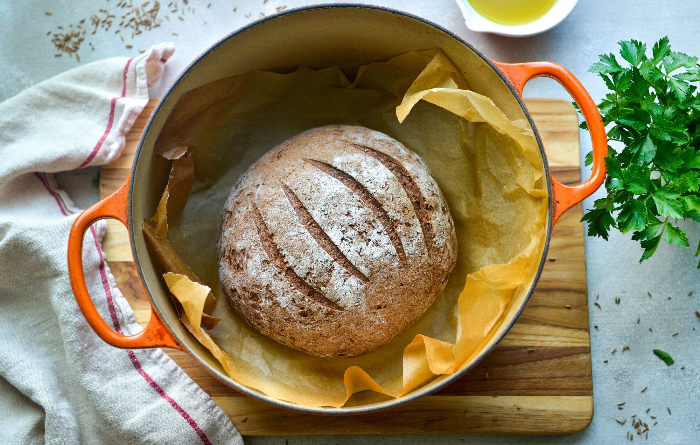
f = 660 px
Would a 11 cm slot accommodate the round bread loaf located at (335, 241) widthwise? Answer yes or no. no
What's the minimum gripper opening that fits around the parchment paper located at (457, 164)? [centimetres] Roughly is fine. about 27 cm
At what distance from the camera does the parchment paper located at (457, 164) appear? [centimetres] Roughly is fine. about 48 cm
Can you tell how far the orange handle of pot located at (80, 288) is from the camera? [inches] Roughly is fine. about 15 in
